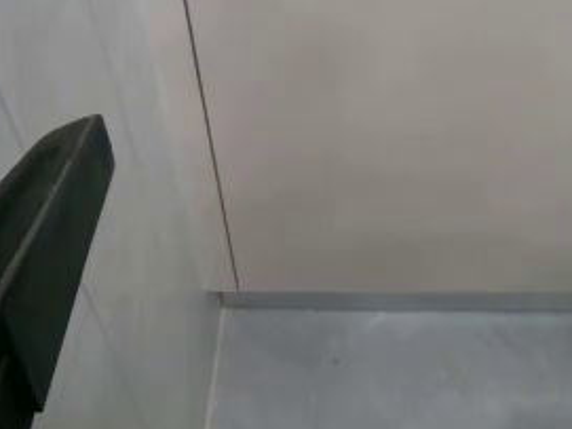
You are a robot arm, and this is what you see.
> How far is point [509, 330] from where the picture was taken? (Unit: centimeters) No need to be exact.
81 cm.
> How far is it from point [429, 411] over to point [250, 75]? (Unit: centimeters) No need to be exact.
43 cm.
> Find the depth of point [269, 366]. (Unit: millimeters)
795 mm.
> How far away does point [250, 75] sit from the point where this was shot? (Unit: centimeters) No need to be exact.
53 cm.
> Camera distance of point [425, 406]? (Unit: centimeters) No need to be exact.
76 cm.
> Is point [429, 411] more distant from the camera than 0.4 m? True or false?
True.
